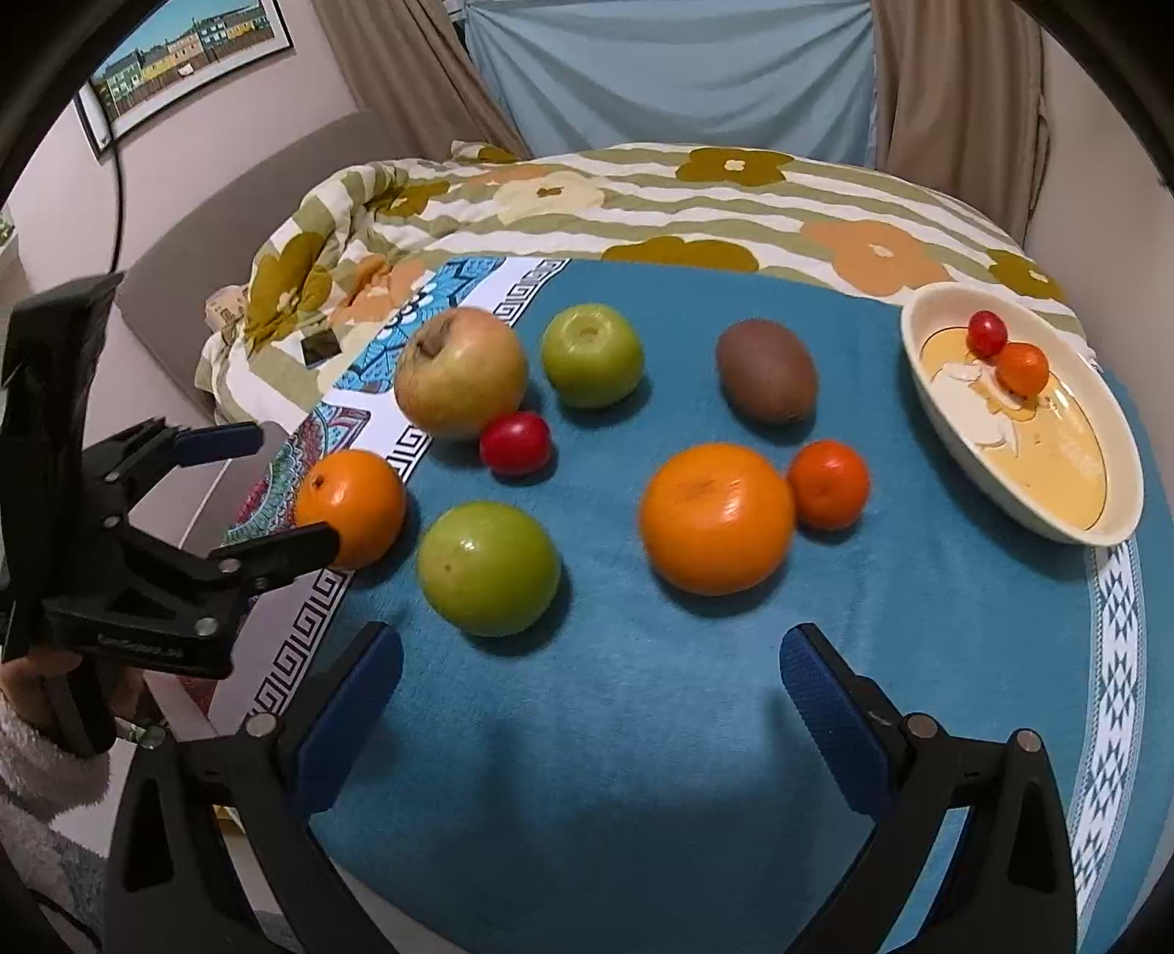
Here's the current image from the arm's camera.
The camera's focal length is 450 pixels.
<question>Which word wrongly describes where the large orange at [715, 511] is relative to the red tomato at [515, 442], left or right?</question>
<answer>Left.</answer>
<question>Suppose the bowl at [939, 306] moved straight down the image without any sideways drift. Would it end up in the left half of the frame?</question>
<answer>No.</answer>
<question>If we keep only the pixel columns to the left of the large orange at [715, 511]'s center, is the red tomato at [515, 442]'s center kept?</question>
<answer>Yes.</answer>
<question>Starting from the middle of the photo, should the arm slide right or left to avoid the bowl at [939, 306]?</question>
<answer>Left.</answer>
